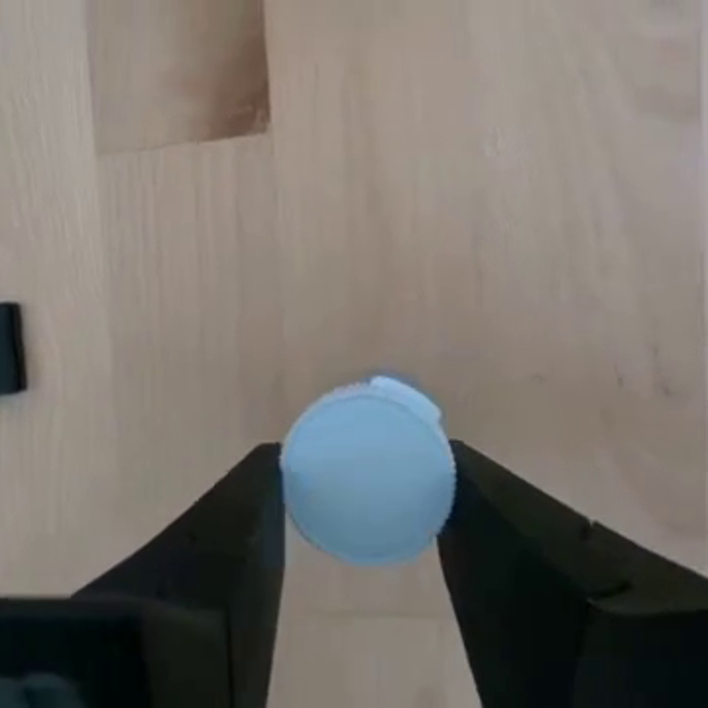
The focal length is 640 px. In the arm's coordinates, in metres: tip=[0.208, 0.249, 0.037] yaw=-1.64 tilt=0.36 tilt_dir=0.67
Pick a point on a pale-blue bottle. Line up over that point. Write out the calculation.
Pale-blue bottle: at (368, 478)
Spot straight below the gripper: (355, 465)
Gap right in the image ≈ 0.005 m
Gap up in the image ≈ 0.002 m
Image right, in the arm's axes = (cos(yaw), sin(yaw)) = (cos(-1.64), sin(-1.64)) = (-0.069, -0.998)
Image up, in the arm's axes = (-sin(yaw), cos(yaw)) = (0.998, -0.069)
Move = gap right × image right + gap up × image up = 0.005 × (-0.069, -0.998) + 0.002 × (0.998, -0.069) = (0.002, -0.005) m
New position = tip + move = (0.208, 0.249) + (0.002, -0.005) = (0.210, 0.244) m
Distance to move = √(0.002² + (-0.005)²) = 0.005 m
Already lined up (within 0.02 m)? 0.005 < 0.02, so yes
